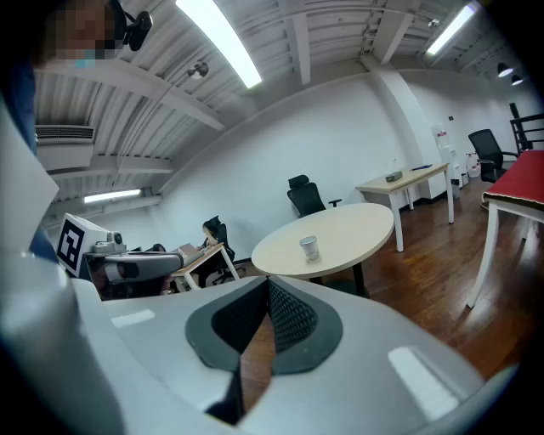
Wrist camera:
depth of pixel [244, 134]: 1.894 metres
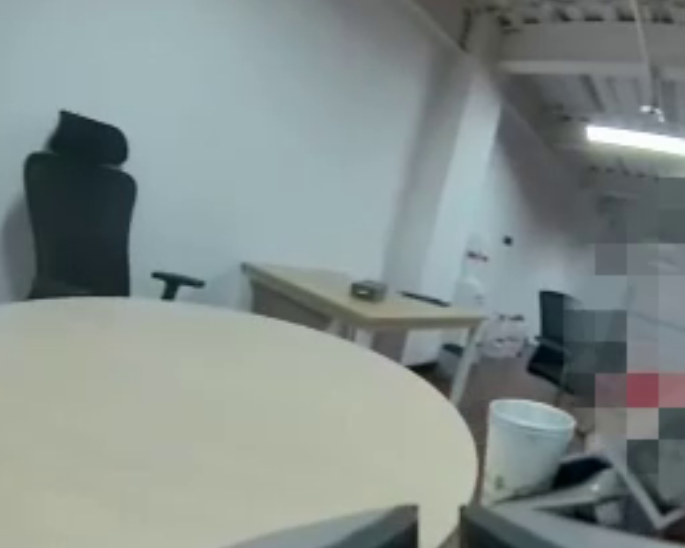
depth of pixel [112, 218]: 1.425 metres
